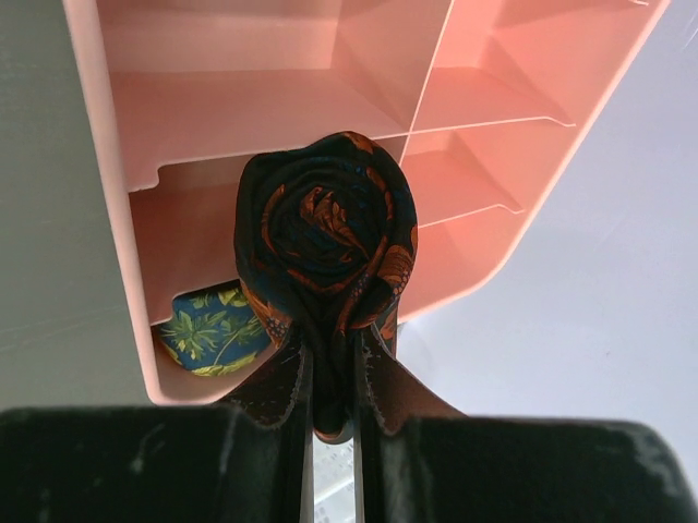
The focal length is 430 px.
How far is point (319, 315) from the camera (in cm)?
12.9
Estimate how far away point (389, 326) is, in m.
0.138
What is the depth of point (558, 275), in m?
0.357
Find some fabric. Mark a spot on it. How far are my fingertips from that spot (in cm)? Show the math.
Where the fingertips would meet: pixel (338, 323), depth ≈ 14.9 cm
Fabric: pixel (325, 220), depth ≈ 14.0 cm
Forward = object depth - fingertip depth = 14.0 - 14.9 = -0.9 cm
Right of the fingertips ≈ -0.4 cm
Down from the fingertips ≈ -3.5 cm
Distance = sqrt(forward^2 + right^2 + down^2) = sqrt((-0.9)^2 + (-0.4)^2 + (-3.5)^2) = 3.6 cm
